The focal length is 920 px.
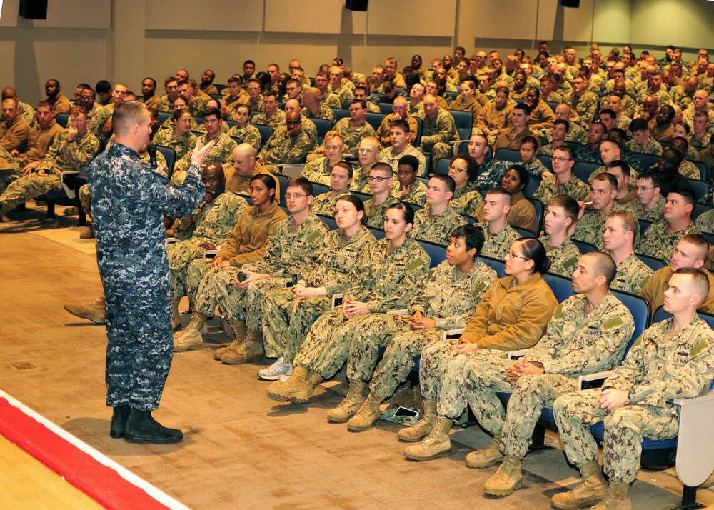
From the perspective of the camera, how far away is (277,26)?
16.3 m

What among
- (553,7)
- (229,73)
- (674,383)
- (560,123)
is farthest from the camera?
(553,7)

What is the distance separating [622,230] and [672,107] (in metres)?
6.30

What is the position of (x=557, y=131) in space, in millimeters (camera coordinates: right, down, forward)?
(1925, -1184, 8875)

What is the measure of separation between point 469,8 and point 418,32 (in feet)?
5.49

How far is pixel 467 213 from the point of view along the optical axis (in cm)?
692

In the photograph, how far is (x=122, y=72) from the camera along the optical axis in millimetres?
14297

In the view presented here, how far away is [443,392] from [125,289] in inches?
61.6

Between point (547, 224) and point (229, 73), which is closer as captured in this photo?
point (547, 224)

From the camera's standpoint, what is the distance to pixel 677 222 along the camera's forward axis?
18.6 ft

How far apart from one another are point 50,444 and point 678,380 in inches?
106

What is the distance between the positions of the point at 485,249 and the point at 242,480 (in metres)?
2.24

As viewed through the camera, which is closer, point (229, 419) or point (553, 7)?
point (229, 419)

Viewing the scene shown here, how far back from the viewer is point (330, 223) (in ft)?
20.2

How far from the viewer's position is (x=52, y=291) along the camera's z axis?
701cm

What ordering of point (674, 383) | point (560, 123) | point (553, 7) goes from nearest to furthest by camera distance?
point (674, 383) → point (560, 123) → point (553, 7)

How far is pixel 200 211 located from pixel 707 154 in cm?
481

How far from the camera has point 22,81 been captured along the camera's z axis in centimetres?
1336

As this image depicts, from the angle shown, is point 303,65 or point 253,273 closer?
point 253,273

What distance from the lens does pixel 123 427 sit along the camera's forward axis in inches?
174

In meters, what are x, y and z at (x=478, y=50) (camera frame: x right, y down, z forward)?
(2.72, -4.57, 20.61)

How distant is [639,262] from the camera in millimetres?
4941

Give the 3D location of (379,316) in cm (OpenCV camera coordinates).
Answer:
(12, 33, 497)
